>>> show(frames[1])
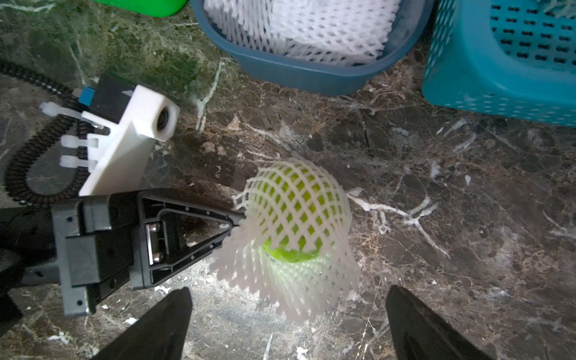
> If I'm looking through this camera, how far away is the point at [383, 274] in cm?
It's roughly 19.7 centimetres from the lens.
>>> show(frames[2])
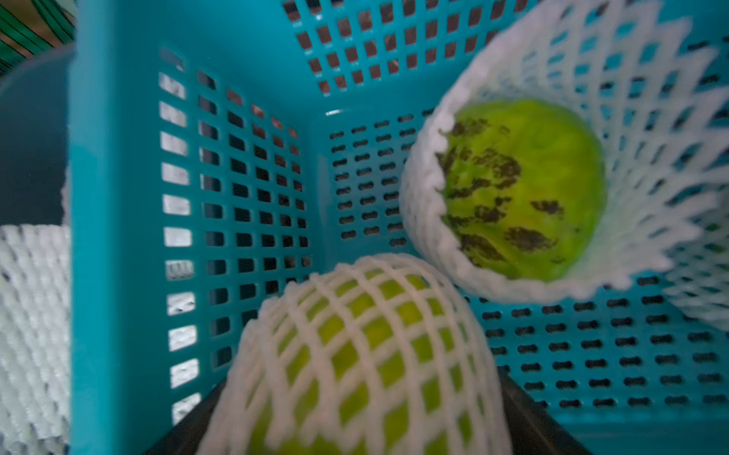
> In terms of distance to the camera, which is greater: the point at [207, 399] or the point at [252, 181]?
The point at [252, 181] lies farther out.
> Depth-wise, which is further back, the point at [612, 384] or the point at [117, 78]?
The point at [612, 384] lies farther out.
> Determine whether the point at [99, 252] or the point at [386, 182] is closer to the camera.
The point at [99, 252] is nearer the lens.
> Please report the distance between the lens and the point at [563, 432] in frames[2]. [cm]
Roughly 6.3 centimetres.
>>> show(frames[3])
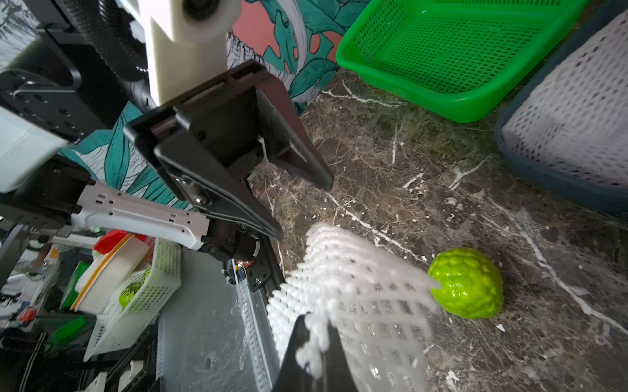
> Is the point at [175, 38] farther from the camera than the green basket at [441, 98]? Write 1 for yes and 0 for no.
0
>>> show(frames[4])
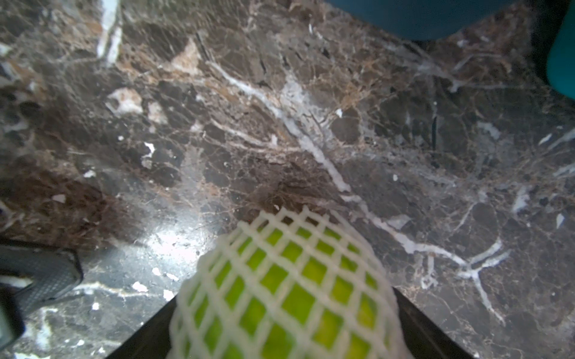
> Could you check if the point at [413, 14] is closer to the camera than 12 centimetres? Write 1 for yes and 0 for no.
1
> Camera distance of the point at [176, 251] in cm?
The point at [176, 251] sits about 11.2 centimetres away.
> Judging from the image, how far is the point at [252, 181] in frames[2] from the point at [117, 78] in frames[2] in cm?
I'd say 5.2 centimetres.
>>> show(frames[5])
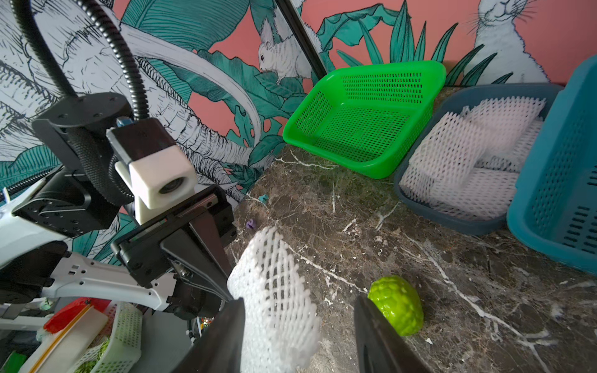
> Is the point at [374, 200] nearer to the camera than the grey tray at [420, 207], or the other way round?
The grey tray at [420, 207] is in front.
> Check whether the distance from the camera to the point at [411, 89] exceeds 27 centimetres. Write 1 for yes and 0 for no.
1
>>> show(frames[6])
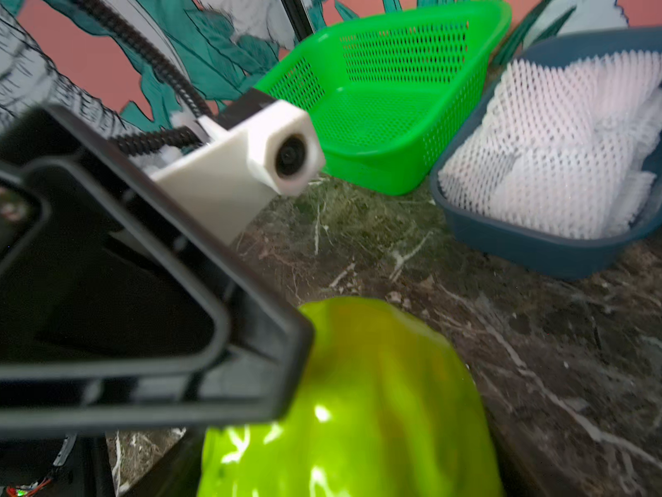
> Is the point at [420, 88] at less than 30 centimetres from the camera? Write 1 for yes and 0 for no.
0
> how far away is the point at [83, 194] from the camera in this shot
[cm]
Around 6.5 centimetres.
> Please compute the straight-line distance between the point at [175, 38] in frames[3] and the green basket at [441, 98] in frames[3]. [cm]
Just about 32.9 centimetres.
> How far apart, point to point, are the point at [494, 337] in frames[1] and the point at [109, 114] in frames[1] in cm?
Around 37.1 centimetres, point to point.
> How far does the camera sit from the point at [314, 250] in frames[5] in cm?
Around 48.2 centimetres.
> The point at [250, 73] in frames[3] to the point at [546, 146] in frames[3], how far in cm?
About 34.7 centimetres.
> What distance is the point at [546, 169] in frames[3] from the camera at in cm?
Approximately 23.7 centimetres.
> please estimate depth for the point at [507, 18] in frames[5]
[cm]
36.2 centimetres from the camera.
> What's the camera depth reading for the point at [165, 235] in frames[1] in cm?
Roughly 15.4 centimetres.
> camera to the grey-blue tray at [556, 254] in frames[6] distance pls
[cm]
About 19.4 centimetres.
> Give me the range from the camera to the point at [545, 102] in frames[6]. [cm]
About 24.5 centimetres from the camera.
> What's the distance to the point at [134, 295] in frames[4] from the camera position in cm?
About 11.5 centimetres from the camera.
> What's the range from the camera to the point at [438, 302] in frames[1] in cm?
About 19.3 centimetres from the camera.
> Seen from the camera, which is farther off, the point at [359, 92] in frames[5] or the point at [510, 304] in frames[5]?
Probably the point at [359, 92] in frames[5].
